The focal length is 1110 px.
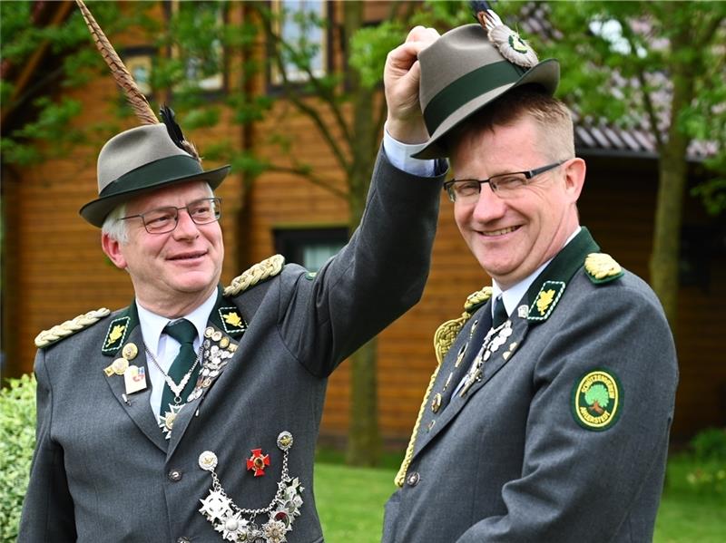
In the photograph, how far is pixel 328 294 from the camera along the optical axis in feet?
9.72

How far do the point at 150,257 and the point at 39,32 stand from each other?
8092 mm

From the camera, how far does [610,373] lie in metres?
2.04

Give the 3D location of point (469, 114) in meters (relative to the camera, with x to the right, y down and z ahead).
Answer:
(0.22, -0.32, 2.24)

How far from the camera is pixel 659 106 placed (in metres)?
9.48

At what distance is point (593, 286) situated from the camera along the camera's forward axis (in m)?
2.19

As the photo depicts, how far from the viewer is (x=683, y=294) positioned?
13453 mm

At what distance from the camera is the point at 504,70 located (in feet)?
7.63

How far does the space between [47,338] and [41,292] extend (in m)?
12.4

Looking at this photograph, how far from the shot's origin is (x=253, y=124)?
1312 cm

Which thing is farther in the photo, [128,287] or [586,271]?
[128,287]

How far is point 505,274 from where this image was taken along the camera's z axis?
7.73 feet

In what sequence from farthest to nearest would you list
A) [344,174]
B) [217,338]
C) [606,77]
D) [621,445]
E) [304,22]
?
1. [344,174]
2. [304,22]
3. [606,77]
4. [217,338]
5. [621,445]

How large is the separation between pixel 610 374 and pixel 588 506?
24 centimetres

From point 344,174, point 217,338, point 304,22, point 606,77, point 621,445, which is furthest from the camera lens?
point 344,174

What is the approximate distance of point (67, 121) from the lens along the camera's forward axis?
35.2 feet

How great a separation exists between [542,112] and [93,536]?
177cm

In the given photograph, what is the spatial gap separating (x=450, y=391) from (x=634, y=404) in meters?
0.57

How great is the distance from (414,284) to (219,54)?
8.38 meters

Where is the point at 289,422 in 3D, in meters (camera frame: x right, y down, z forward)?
(-0.21, 0.43, 3.12)

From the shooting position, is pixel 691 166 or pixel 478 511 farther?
pixel 691 166

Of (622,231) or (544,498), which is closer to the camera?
(544,498)

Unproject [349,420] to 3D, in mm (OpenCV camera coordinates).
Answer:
(-134, 1510, 11234)
